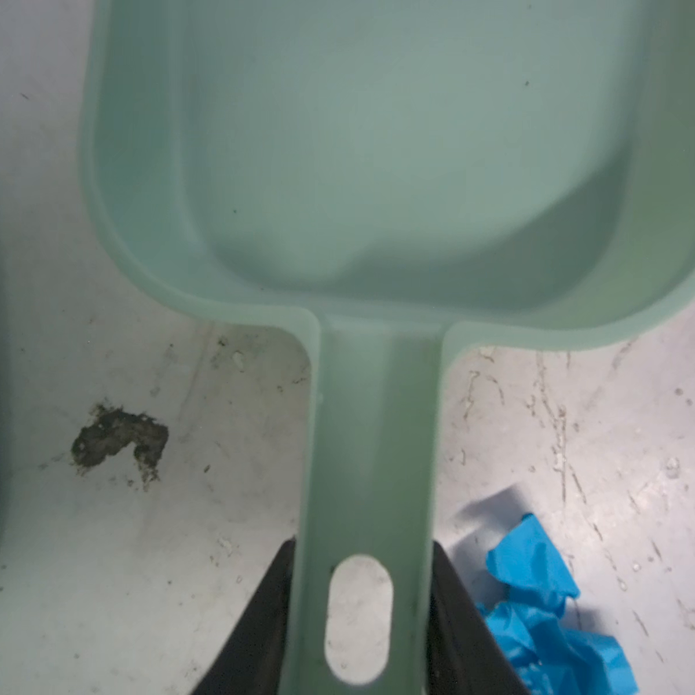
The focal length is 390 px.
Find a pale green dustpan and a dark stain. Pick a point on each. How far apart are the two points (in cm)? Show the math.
Pale green dustpan: at (402, 179), depth ≈ 10.8 cm
Dark stain: at (120, 428), depth ≈ 12.1 cm
Gap in the image plane ≈ 10.8 cm
Depth gap = 12.1 − 10.8 = 1.3 cm
Straight-line distance = √(gap in the image plane² + depth gap²) = √(10.8² + 1.3²) = 10.9 cm
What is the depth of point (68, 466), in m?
0.123
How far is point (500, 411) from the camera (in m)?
0.111
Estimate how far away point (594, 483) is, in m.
0.110
